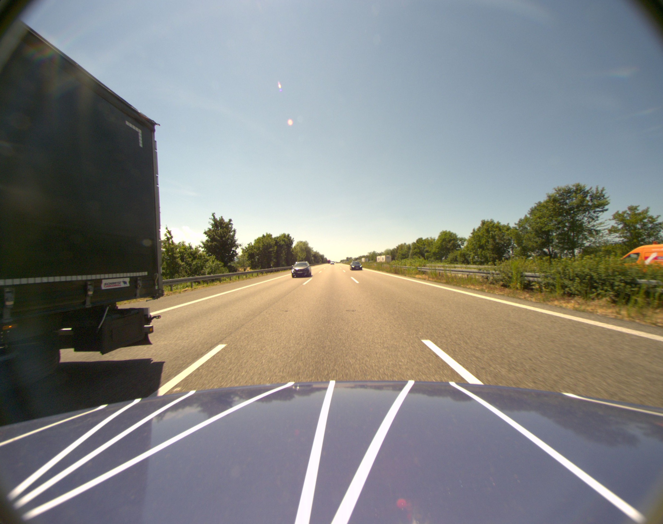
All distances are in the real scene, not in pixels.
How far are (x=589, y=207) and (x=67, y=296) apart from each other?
4198 centimetres

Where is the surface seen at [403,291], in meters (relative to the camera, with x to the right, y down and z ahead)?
(3.67, 1.37, 12.10)

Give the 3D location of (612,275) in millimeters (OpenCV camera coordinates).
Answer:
(8219, 333, 6831)

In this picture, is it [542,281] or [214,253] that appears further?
[214,253]

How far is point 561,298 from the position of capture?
7.67 meters

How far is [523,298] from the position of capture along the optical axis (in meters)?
8.93

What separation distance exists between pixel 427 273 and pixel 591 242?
2804 cm

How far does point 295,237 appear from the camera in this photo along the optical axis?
6806cm

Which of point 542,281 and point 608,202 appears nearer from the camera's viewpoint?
point 542,281

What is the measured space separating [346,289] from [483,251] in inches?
1755

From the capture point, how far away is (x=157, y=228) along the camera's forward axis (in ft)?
13.2

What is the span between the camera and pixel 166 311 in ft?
28.4

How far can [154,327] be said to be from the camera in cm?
391

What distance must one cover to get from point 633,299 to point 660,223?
95.1 feet

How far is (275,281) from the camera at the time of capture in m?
20.4

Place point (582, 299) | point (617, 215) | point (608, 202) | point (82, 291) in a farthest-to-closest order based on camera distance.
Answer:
1. point (608, 202)
2. point (617, 215)
3. point (582, 299)
4. point (82, 291)

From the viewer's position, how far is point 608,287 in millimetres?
6791

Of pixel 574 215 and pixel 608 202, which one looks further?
pixel 574 215

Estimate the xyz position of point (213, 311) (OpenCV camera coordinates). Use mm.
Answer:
(-4260, 1688, 8335)

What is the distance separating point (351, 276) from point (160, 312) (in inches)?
661

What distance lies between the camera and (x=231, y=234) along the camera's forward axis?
31.0 m

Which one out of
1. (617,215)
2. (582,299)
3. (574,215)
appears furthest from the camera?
(574,215)

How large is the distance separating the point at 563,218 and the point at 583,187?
12.6 feet
